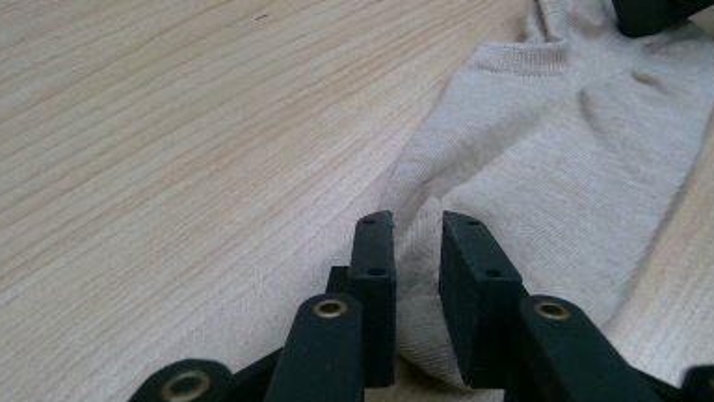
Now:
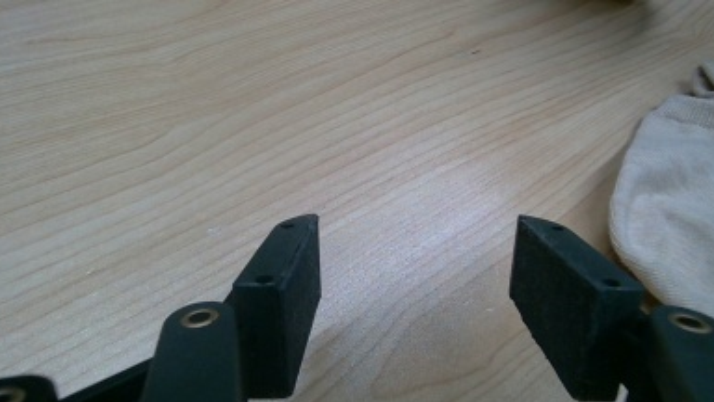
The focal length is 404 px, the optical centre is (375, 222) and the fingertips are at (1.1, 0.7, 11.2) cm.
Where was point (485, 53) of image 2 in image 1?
[273, 17]
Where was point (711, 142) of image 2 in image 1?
[526, 92]
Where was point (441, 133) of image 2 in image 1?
[191, 135]
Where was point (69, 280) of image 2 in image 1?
out of view
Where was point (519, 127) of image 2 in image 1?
[293, 112]
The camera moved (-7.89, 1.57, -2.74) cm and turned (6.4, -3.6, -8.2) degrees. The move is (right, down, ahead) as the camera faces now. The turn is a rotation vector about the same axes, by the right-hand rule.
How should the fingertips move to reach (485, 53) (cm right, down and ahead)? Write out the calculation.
Same point in image 1: (273, 17)
Lens distortion: small
Without the rotation = (273, 17) rotated by (-6.4, 3.6, 8.2) degrees = (329, 63)
Parallax in x = 329 − 485 = -156 px
Pixels from centre = 329 − 375 = -46 px
Depth = (focal length × move right − pixels from centre × move ahead) / parallax = (404 × (-7.89) − (-46) × (-2.74)) / (-156) = (-3187.56 − 126.04) / (-156) = -3313.6 / (-156) = 21.2 cm
Right of the camera = (x − centre x) × depth / focal length = (485 − 375) × 21.2 / 404 = 5.8 cm
Down from the camera = (y − centre y) × depth / focal length = (53 − 222) × 21.2 / 404 = -8.9 cm
Offset = (right, down, depth) − fingertips = (5.8, -8.9, 21.2) − (1.1, 0.7, 11.2) = (4.7, -9.6, 10.0) cm
Between the fingers? no
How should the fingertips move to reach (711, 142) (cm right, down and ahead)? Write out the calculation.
Same point in image 1: (526, 92)
Lens distortion: small
Without the rotation = (526, 92) rotated by (-6.4, 3.6, 8.2) degrees = (565, 162)
Parallax in x = 565 − 711 = -146 px
Pixels from centre = 565 − 375 = 190 px
Depth = (focal length × move right − pixels from centre × move ahead) / parallax = (404 × (-7.89) − 190 × (-2.74)) / (-146) = (-3187.56 − (-520.6)) / (-146) = -2666.96 / (-146) = 18.3 cm
Right of the camera ≈ 15.4 cm
Down from the camera ≈ -3.7 cm
Offset = (right, down, depth) − fingertips = (15.4, -3.7, 18.3) − (1.1, 0.7, 11.2) = (14.3, -4.4, 7.1) cm
Between the fingers? no
